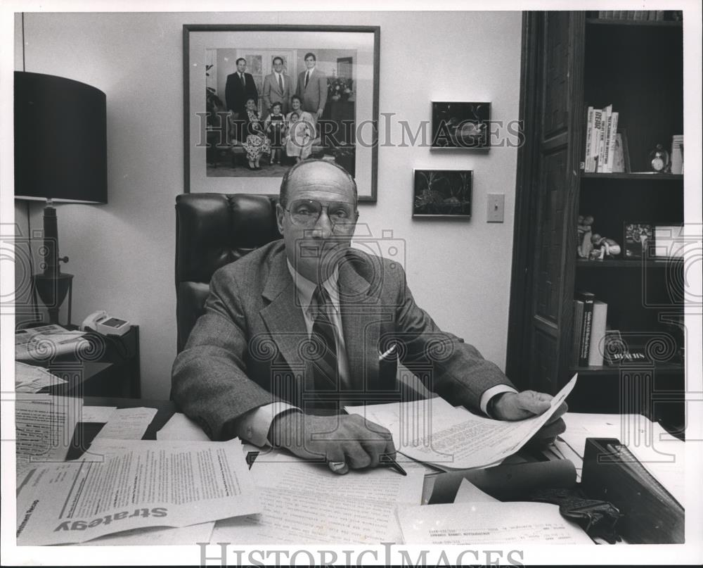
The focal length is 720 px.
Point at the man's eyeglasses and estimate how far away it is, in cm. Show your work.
Pixel: (315, 210)
Edges: (285, 210), (357, 213)
Size in pixels = sqrt((357 - 285)**2 + (213 - 210)**2) = 72 px
Physical size ~ 13.2 cm
Depth = focal length * physical size / size in pixels = 720 * 13.2 / 72 = 132.0 cm
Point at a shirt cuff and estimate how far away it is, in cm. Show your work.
Pixel: (259, 422)
Edges: (239, 438), (287, 402)
Size in pixels = sqrt((287 - 239)**2 + (438 - 402)**2) = 60 px
Physical size ~ 10.3 cm
Depth = focal length * physical size / size in pixels = 720 * 10.3 / 60 = 123.6 cm
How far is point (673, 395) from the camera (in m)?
1.379
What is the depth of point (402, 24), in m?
1.319
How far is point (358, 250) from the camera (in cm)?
132.4
